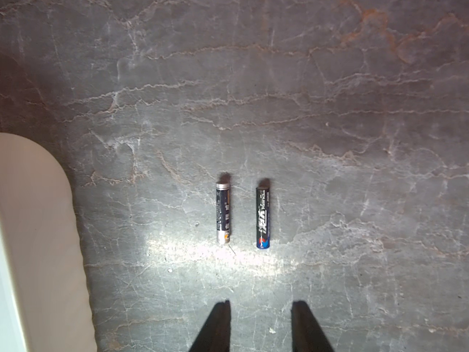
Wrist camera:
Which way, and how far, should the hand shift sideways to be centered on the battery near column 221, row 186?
left by 2.6 centimeters
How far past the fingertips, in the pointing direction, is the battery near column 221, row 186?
8.7 centimeters
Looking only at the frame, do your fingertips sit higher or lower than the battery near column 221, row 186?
lower
